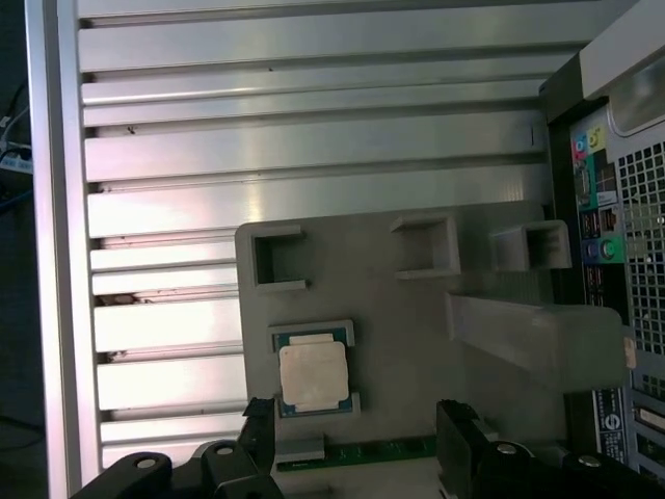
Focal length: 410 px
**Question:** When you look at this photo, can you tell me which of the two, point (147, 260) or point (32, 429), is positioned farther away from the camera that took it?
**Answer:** Point (32, 429) sits farther back.

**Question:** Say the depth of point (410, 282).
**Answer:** Depth: 282 millimetres.

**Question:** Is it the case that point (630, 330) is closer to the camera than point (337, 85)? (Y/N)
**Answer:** Y

